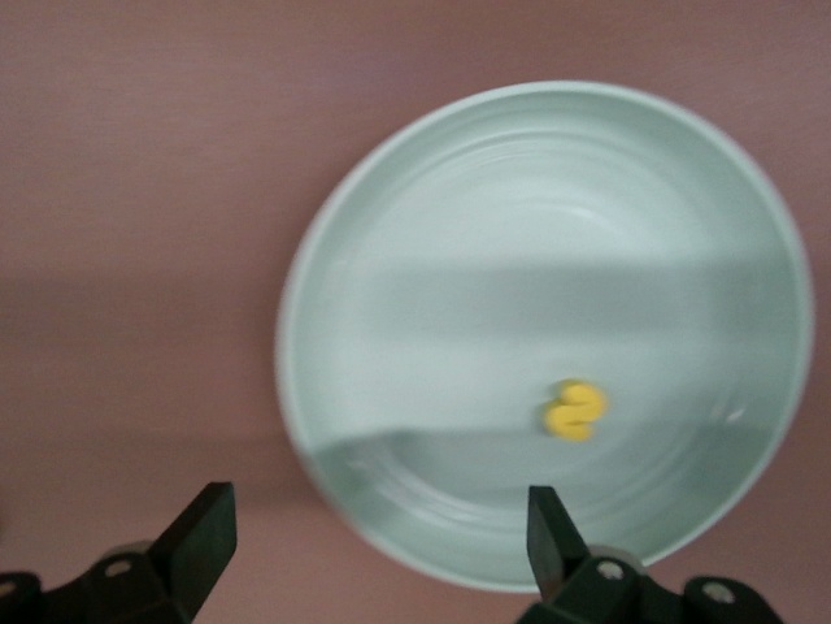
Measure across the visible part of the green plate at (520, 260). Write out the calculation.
Physical span ≈ 19.8 cm
Edge pixels: (279, 397), (807, 271)
Span in the image = √((807 − 279)² + (397 − 271)²) = 543 px
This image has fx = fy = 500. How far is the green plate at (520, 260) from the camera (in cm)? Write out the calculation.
Depth = focal length × physical span ÷ span in the image = 500 × 19.8 ÷ 543 = 18.2 cm
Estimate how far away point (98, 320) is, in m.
0.207
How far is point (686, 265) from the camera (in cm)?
19.8
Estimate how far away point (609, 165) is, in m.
0.187
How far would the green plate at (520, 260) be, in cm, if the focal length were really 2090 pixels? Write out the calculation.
Depth = focal length × physical span ÷ span in the image = 2090 × 19.8 ÷ 543 = 76.2 cm
